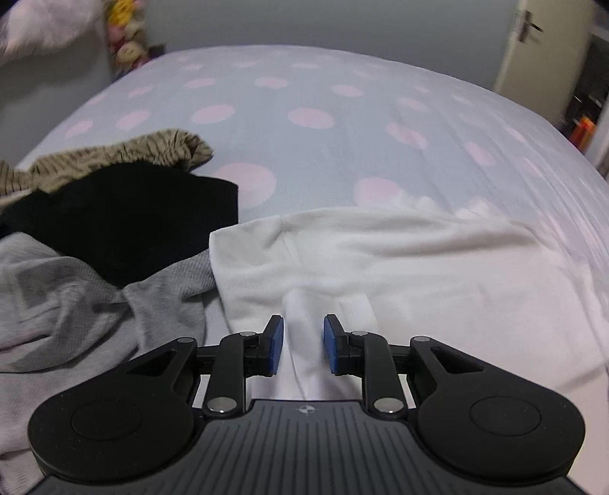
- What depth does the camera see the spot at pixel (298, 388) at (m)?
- 0.147 metres.
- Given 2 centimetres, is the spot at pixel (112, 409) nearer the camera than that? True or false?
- False.
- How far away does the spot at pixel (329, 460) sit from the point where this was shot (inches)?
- 1.7 inches.
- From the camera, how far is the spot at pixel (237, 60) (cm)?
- 60.6 centimetres.
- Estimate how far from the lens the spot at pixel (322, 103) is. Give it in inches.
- 16.9 inches.
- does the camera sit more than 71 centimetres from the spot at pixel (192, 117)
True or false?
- False.
